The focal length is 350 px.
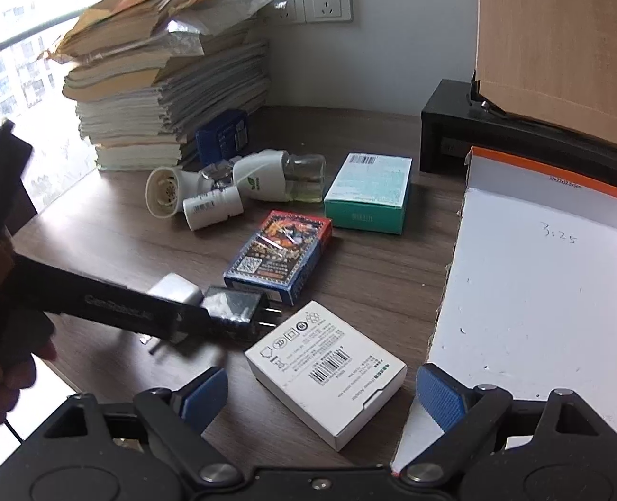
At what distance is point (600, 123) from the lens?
0.903ft

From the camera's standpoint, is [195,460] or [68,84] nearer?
[195,460]

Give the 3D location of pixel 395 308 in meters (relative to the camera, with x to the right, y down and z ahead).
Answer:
(0.063, 0.042, 0.247)

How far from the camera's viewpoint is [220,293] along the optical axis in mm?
249

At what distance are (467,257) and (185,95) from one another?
1.331ft

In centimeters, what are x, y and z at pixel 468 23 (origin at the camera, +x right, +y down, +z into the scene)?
(23.9, -35.8, 42.2)

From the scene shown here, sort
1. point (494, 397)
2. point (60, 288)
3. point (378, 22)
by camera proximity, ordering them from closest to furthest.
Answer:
point (494, 397), point (60, 288), point (378, 22)

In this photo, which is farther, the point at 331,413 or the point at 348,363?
the point at 348,363

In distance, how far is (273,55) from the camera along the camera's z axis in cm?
60.8

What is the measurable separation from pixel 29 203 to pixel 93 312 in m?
0.64

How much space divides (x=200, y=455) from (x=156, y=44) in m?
0.45

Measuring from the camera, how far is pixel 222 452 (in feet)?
0.58

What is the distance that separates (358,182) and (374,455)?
0.783 feet

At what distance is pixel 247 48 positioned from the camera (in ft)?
1.78

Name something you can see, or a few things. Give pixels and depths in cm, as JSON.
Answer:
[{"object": "orange-rimmed white tray", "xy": [556, 308], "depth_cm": 22.2}, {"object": "white labelled box", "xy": [324, 370], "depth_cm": 18.7}, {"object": "black stand", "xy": [446, 103], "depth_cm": 37.4}, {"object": "small blue box", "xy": [223, 136], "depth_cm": 44.3}]

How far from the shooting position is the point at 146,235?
36.4cm

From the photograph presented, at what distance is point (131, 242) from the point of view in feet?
1.18

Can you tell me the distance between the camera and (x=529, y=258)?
26.6 cm
